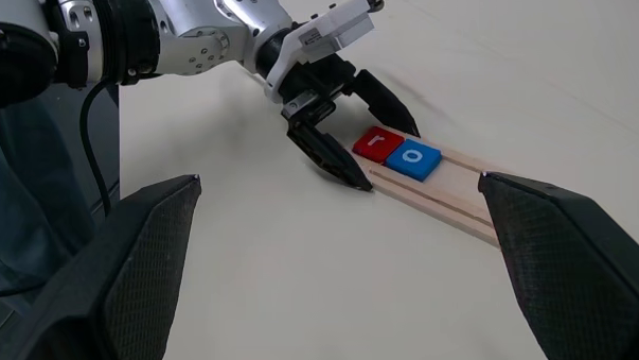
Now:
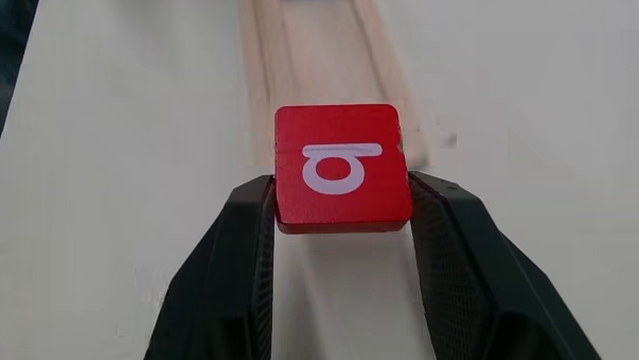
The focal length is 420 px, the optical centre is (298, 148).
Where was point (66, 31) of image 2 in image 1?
[182, 347]
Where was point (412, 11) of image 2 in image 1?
[426, 258]
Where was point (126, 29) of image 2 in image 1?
[226, 333]
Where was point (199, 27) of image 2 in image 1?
[279, 318]
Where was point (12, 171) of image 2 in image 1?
out of view
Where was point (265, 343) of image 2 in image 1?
on the gripper
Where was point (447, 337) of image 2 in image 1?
on the gripper
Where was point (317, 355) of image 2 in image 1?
out of view
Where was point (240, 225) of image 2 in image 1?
on the gripper
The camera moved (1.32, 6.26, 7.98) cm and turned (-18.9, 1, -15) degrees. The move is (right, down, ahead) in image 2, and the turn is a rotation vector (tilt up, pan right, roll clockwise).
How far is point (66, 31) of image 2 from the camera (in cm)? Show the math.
Same point in image 1: (182, 347)
Lens distortion: small
Corrected for the turn = (182, 347) rotated by (18.9, -1, 15) degrees = (157, 164)
Parallax in y = 164 - 31 = 133 px
Pixels from centre = 164 - 148 = 16 px
Depth = (focal length · move down - pixels from centre · move ahead) / parallax = (420 · 6.26 - 16 · 7.98) / 133 = (2629.2 - 127.68) / 133 = 2501.52 / 133 = 18.8 cm
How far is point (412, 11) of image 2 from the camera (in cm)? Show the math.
Same point in image 1: (426, 258)
Lens distortion: small
Corrected for the turn = (426, 258) rotated by (18.9, -1, 15) degrees = (399, 145)
Parallax in y = 145 - 11 = 134 px
Pixels from centre = 145 - 148 = -3 px
Depth = (focal length · move down - pixels from centre · move ahead) / parallax = (420 · 6.26 - (-3) · 7.98) / 134 = (2629.2 - (-23.94)) / 134 = 2653.14 / 134 = 19.8 cm
